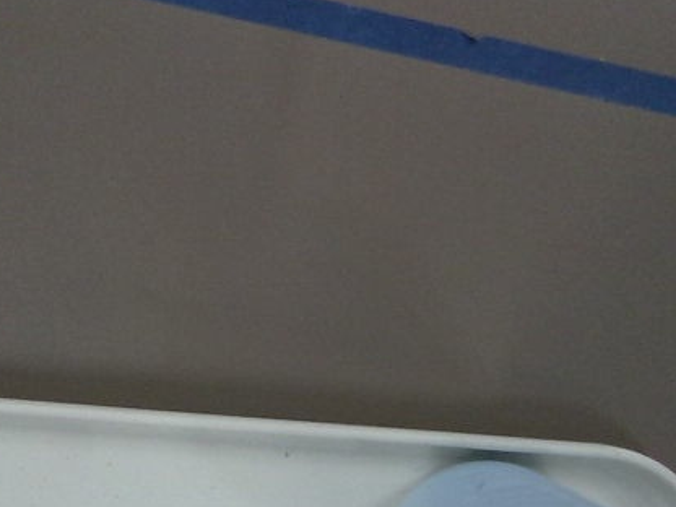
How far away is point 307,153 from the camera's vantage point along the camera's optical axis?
208 mm

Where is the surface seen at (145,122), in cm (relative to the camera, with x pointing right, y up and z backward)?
(-5.2, 3.6, -20.6)

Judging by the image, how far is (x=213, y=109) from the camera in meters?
0.207

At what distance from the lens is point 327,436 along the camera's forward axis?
19.8cm

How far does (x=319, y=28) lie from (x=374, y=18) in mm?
15

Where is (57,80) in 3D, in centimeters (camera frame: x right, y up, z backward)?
(-7.6, 4.7, -20.4)

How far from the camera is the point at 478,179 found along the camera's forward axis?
21.1 cm

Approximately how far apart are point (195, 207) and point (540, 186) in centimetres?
9.4

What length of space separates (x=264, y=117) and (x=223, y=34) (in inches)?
0.96

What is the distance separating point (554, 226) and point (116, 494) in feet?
0.469

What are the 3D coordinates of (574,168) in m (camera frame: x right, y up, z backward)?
(0.064, 0.023, -0.213)

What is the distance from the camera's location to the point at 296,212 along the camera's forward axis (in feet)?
0.684

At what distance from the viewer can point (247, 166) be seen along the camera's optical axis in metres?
0.208

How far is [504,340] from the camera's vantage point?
0.698ft

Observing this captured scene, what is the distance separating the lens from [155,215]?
206mm

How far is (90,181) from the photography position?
8.08 inches

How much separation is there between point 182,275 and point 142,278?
0.011 meters

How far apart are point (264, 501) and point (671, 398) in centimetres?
11.8
